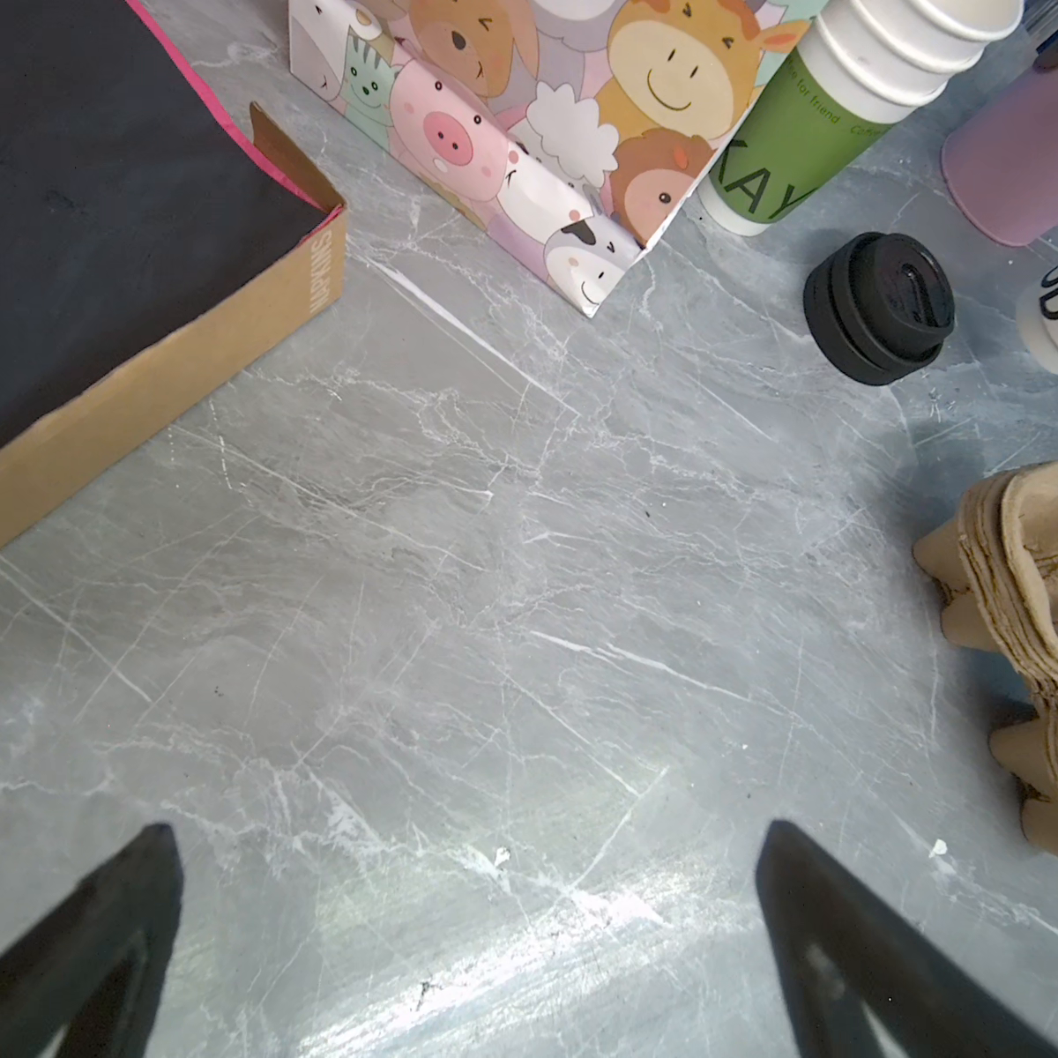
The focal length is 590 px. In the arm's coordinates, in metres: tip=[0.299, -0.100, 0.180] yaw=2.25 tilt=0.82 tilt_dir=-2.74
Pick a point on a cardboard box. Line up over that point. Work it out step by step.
Cardboard box: at (561, 112)
Going straight down, the gripper lands at: (364, 773)
Error right in the picture ≈ 0.061 m
Error up in the picture ≈ 0.250 m
Picture right, in the arm's axes = (cos(yaw), sin(yaw)) = (cos(2.25), sin(2.25)) = (-0.628, 0.778)
Picture up, in the arm's axes = (-sin(yaw), cos(yaw)) = (-0.778, -0.628)
Move = error right * picture right + error up * picture up = 0.061 * (-0.628, 0.778) + 0.250 * (-0.778, -0.628) = (-0.233, -0.110) m
New position = tip + move = (0.299, -0.100) + (-0.233, -0.110) = (0.066, -0.210) m
Length of the move = sqrt((-0.233)^2 + (-0.110)^2) = 0.258 m
Lined up before moving (within 0.02 m)? 0.258 >= 0.02, so no
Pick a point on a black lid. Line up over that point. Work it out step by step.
Black lid: at (878, 295)
Going straight down, the gripper lands at: (364, 773)
Error right in the picture ≈ 0.288 m
Error up in the picture ≈ 0.245 m
Picture right, in the arm's axes = (cos(yaw), sin(yaw)) = (cos(2.25), sin(2.25)) = (-0.628, 0.778)
Picture up, in the arm's axes = (-sin(yaw), cos(yaw)) = (-0.778, -0.628)
Move = error right * picture right + error up * picture up = 0.288 * (-0.628, 0.778) + 0.245 * (-0.778, -0.628) = (-0.371, 0.070) m
New position = tip + move = (0.299, -0.100) + (-0.371, 0.070) = (-0.072, -0.030) m
Length of the move = sqrt((-0.371)^2 + 0.070^2) = 0.378 m
Lined up before moving (within 0.02 m)? 0.378 >= 0.02, so no
